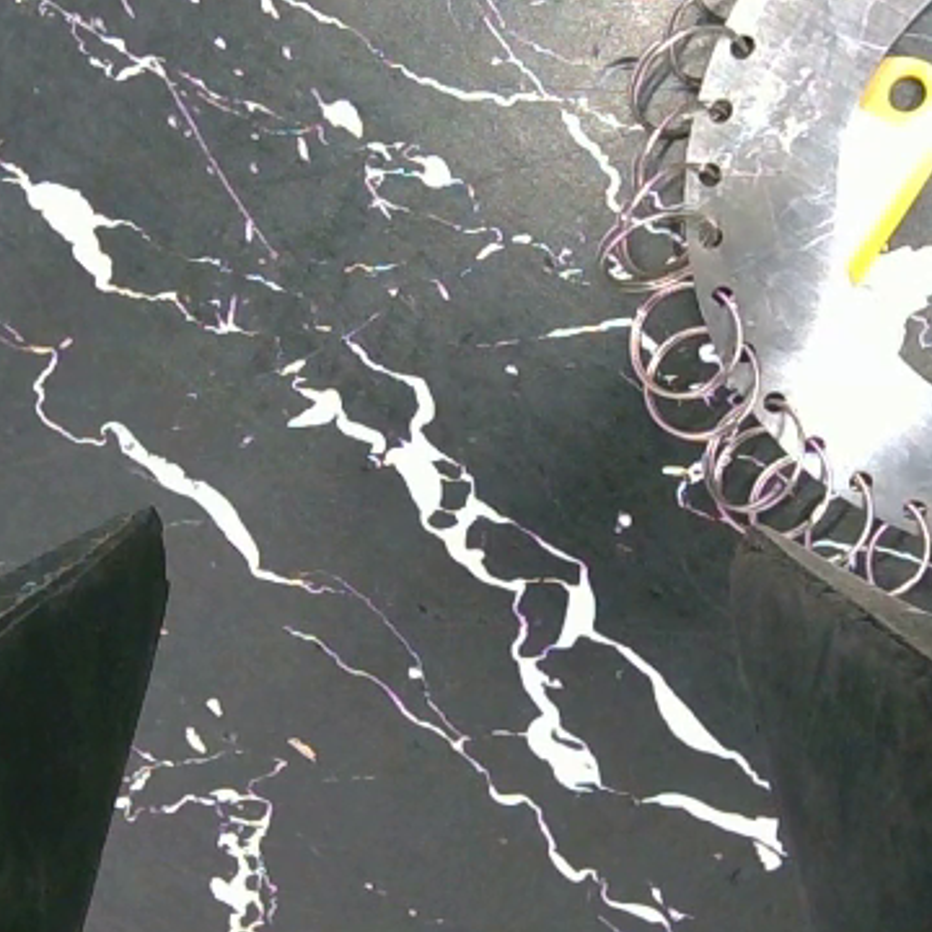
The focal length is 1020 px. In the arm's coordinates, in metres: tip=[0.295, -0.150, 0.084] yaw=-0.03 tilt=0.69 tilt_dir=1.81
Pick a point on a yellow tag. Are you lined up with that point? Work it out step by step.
Yellow tag: pixel (899, 135)
Going straight down, the gripper lands at: (510, 436)
Gap right in the picture ≈ 0.070 m
Gap up in the picture ≈ 0.060 m
Picture right, in the arm's axes = (cos(yaw), sin(yaw)) = (cos(-0.03), sin(-0.03)) = (1.000, -0.030)
Picture up, in the arm's axes = (-sin(yaw), cos(yaw)) = (0.030, 1.000)
Move = gap right × picture right + gap up × picture up = 0.070 × (1.000, -0.030) + 0.060 × (0.030, 1.000) = (0.072, 0.058) m
New position = tip + move = (0.295, -0.150) + (0.072, 0.058) = (0.367, -0.092) m
Length of the move = √(0.072² + 0.058²) = 0.092 m
Lined up (within 0.02 m)? 0.092 ≥ 0.02, so no
